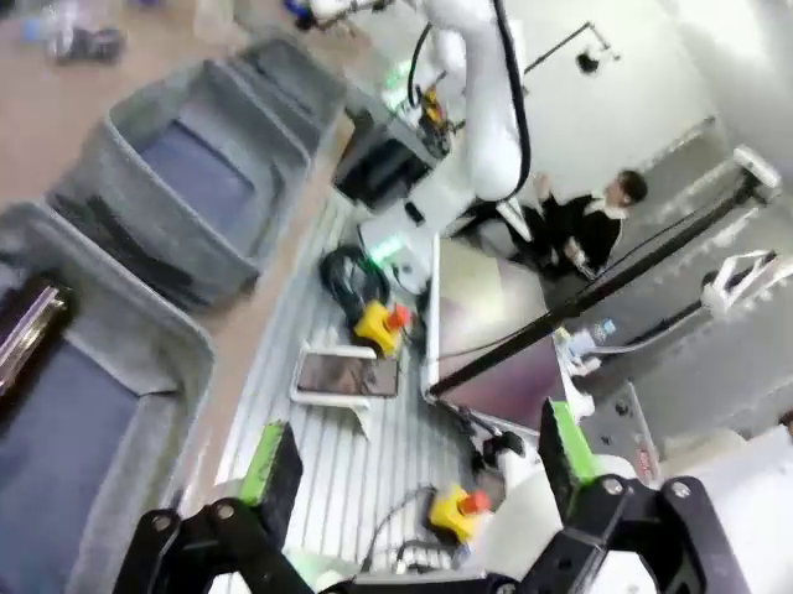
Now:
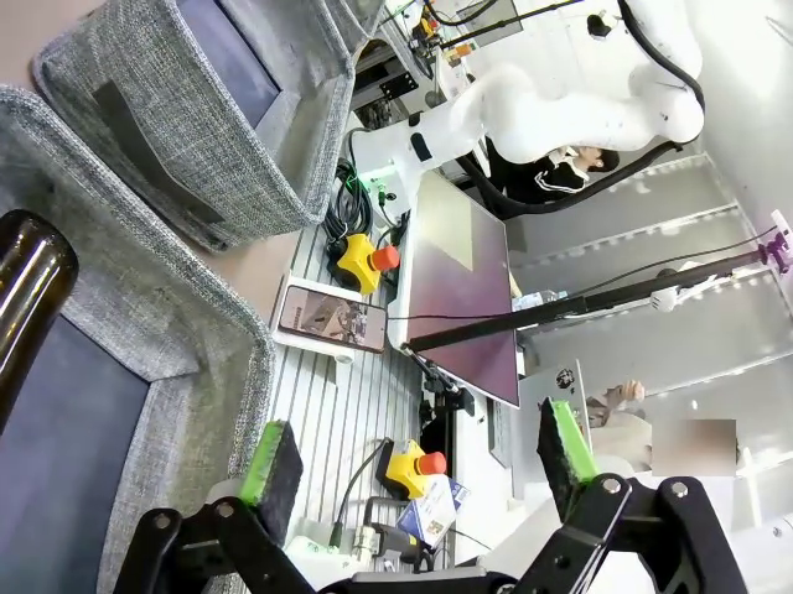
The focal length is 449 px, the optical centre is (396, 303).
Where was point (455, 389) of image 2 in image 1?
[498, 433]
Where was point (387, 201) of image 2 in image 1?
[403, 272]
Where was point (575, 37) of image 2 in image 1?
[580, 82]
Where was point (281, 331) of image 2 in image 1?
[300, 390]
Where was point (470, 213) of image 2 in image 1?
[497, 269]
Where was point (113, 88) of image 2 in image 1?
[96, 196]
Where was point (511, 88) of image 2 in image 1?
[479, 138]
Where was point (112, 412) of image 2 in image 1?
[109, 415]
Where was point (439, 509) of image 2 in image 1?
hidden
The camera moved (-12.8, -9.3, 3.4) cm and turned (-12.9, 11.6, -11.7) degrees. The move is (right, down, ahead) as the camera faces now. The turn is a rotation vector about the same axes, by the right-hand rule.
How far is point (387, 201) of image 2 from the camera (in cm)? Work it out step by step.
Same point in image 1: (403, 272)
Lens distortion: small
Corrected for the turn = (403, 272) rotated by (12.9, -11.6, 11.7) degrees = (327, 159)
Parallax in x = 327 − 387 = -60 px
Pixels from centre = 327 − 396 = -69 px
Depth = (focal length × move right − pixels from centre × move ahead) ÷ parallax = (449 × (-12.8) − (-69) × 3.4) ÷ (-60) = (-5747.2 − (-234.6)) ÷ (-60) = -5512.6 ÷ (-60) = 91.9 cm
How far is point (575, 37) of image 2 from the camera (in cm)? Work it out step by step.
Same point in image 1: (580, 82)
Lens distortion: too large to triangulate
Estimated depth ≈ 280.7 cm
